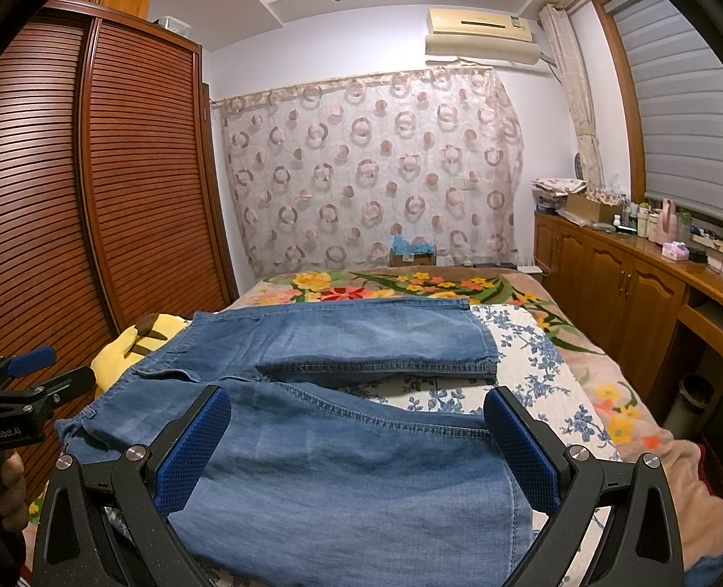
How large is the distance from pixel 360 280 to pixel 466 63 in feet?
6.206

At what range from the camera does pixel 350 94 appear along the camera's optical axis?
6.264ft

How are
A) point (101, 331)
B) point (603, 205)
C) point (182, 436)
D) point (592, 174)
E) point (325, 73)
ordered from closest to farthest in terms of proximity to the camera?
point (182, 436)
point (101, 331)
point (603, 205)
point (592, 174)
point (325, 73)

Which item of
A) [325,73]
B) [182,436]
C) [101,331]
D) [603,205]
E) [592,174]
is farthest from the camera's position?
[325,73]

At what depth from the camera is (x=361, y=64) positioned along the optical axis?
1.832 m

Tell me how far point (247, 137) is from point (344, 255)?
122.7cm

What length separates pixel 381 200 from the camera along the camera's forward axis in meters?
2.105

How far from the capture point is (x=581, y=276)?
1359 mm

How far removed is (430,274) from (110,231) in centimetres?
124.6

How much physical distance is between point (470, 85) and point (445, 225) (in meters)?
1.083

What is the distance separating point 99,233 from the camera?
760mm

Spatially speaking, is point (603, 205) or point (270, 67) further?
point (270, 67)

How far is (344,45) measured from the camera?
1.802 m

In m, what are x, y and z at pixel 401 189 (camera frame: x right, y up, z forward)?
(0.284, 0.729, 2.060)

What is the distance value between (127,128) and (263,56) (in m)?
1.719

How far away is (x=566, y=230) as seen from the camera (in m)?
1.522

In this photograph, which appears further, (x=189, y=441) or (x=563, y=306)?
(x=563, y=306)

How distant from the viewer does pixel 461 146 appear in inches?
74.33

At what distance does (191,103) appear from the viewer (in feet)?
3.818

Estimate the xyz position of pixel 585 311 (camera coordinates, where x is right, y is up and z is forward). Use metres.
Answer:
(1.196, -0.083, 1.324)

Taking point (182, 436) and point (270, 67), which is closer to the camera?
point (182, 436)

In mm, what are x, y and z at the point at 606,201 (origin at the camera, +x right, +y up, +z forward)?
(1313, 506, 1208)

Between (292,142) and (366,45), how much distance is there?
97.9 cm
